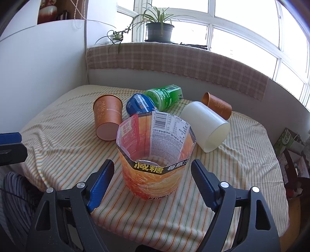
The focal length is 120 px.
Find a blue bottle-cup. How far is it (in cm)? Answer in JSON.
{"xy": [139, 102], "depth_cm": 23.4}
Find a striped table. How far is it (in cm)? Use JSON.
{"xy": [57, 147], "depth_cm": 20.1}
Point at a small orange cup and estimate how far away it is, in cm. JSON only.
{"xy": [216, 104], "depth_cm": 27.6}
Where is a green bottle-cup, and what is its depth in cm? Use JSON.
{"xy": [166, 95], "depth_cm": 29.1}
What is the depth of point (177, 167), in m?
0.097
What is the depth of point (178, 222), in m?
0.120
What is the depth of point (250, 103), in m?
0.393
